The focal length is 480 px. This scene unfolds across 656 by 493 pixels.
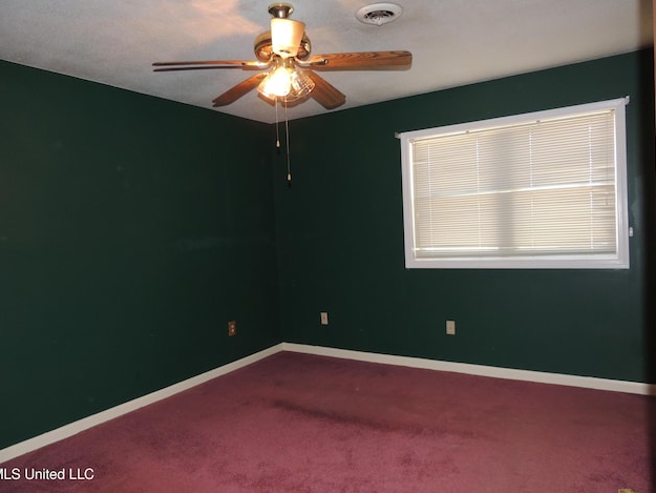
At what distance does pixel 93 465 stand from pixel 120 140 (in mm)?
2124

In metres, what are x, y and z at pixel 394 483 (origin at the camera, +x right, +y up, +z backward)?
(0.33, -1.16, -2.36)

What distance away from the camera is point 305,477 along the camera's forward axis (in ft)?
8.02

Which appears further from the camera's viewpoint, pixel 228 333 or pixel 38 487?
pixel 228 333

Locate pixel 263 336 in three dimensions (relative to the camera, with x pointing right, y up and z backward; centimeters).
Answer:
(-63, -88, -468)

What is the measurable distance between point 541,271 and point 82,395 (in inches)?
132

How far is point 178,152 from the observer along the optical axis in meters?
3.86

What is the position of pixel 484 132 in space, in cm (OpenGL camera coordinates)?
(124, 90, -379)

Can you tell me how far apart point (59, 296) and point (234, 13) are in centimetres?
205

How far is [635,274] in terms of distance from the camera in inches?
129

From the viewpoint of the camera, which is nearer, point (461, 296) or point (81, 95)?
point (81, 95)

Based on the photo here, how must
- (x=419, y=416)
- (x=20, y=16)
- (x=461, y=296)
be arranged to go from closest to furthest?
(x=20, y=16)
(x=419, y=416)
(x=461, y=296)

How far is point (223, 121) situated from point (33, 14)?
208 cm

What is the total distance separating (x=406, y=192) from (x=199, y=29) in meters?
2.22

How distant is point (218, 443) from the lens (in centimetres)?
287

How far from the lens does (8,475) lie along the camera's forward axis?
2.60 meters

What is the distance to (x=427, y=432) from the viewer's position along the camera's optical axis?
9.50ft

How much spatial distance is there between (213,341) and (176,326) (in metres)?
0.42

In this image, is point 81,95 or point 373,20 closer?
point 373,20

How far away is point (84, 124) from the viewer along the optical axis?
10.5 feet

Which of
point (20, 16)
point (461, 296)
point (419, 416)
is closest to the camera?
point (20, 16)

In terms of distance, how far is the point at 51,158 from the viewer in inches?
119

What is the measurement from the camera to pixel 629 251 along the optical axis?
3.28 meters
